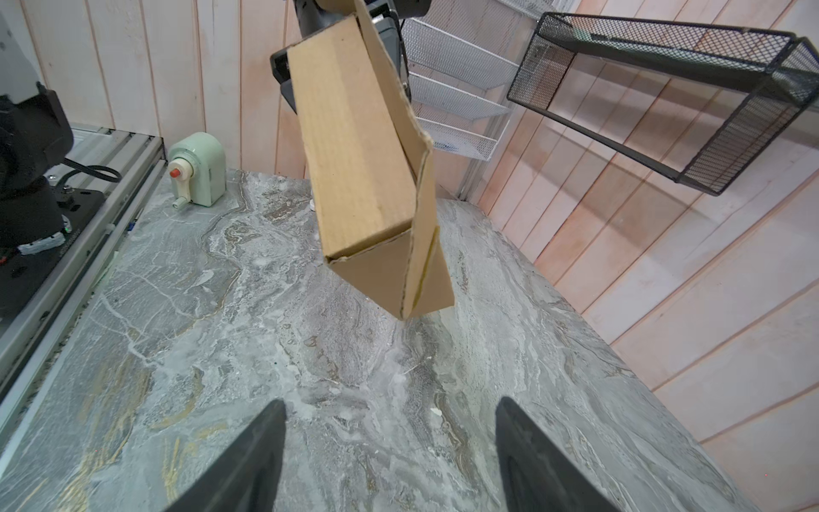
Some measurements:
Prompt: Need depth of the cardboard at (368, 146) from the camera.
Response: Around 135 mm

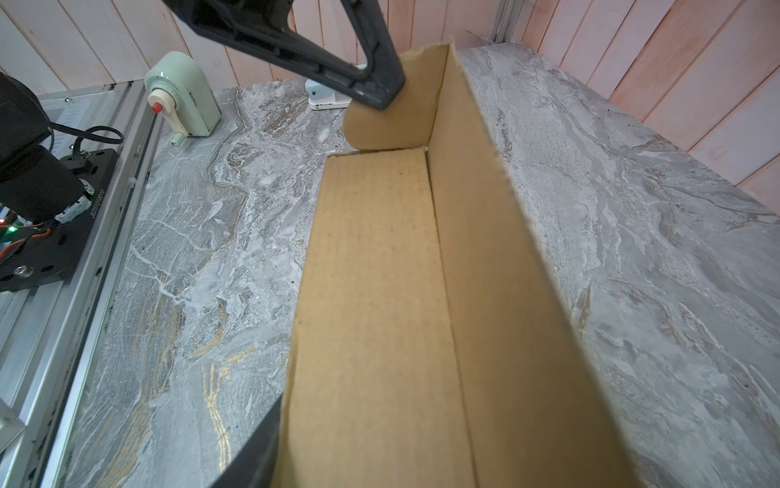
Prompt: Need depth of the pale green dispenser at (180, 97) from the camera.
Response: Around 364 mm

